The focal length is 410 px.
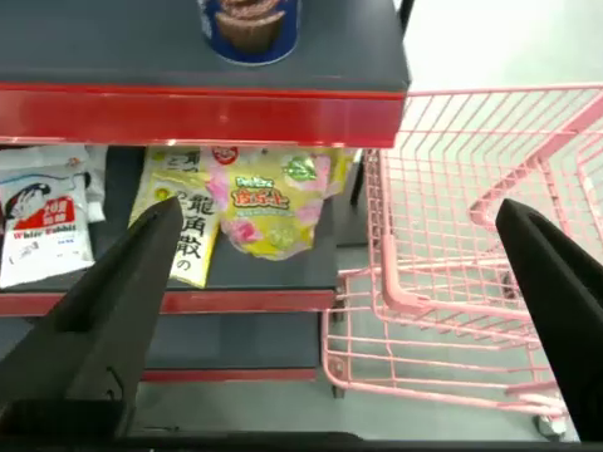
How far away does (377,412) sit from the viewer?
1044 millimetres

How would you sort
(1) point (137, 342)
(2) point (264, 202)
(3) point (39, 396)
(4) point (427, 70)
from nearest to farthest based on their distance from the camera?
(3) point (39, 396)
(1) point (137, 342)
(2) point (264, 202)
(4) point (427, 70)

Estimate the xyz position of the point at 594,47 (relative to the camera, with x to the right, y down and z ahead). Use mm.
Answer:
(1305, -798, 1819)

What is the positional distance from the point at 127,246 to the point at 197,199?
1.921ft

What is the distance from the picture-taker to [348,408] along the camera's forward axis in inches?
41.17

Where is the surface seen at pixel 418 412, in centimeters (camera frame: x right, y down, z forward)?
(29.9, 47.6, 104.8)

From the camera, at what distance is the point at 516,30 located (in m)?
1.838

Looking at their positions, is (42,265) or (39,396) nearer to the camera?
(39,396)

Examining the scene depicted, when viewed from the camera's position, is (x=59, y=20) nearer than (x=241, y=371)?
Yes

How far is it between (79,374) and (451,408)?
1163mm

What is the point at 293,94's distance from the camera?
0.268 m

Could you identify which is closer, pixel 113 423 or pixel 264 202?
pixel 113 423

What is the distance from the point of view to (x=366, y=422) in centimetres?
103.5

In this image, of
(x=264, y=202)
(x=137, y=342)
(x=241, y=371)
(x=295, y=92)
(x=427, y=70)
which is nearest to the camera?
(x=137, y=342)

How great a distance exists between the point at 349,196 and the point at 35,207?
2.725ft

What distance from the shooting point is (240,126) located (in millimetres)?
279

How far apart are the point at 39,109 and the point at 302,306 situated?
47.3 centimetres

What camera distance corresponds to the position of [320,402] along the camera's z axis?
3.440 ft

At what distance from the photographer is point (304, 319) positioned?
3.242 feet

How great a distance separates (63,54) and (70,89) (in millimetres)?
27

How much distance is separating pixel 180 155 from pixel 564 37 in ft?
6.351

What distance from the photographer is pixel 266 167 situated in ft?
1.729

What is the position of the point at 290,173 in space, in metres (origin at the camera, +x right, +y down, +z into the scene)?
(-0.014, -0.066, 0.523)
